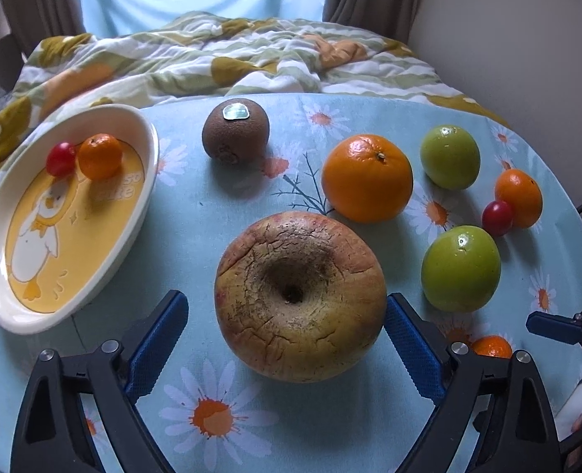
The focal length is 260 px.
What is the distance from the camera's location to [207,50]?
67.2cm

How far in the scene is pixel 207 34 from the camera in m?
0.689

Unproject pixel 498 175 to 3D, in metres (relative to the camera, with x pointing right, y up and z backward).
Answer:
(0.240, 0.067, -0.218)

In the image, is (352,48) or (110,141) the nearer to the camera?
(110,141)

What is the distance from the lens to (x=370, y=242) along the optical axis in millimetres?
164

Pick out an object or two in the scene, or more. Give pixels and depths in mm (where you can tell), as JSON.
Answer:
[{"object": "rumpled quilt", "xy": [246, 52], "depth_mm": 646}, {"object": "kiwi", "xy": [235, 131], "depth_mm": 158}, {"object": "cracked yellow apple", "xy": [300, 301], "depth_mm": 89}, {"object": "cherry tomato", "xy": [497, 217], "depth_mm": 159}, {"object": "oval cream plate", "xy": [0, 284]}, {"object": "smaller orange", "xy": [518, 197]}]

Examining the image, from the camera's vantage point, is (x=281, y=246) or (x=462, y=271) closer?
(x=281, y=246)

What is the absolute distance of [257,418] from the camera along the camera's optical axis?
0.110 meters

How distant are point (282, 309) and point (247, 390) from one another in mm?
67

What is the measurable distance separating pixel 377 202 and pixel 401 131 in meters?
0.137

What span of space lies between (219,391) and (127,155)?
18.5 cm

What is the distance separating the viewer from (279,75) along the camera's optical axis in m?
0.451

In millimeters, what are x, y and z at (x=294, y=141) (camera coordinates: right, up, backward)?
(3, 79, -202)

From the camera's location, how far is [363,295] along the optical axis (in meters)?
0.086

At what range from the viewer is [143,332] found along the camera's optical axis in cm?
7.5

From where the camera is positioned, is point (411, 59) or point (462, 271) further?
point (411, 59)

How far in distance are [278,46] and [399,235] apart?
77.7cm

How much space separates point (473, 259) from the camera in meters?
0.110
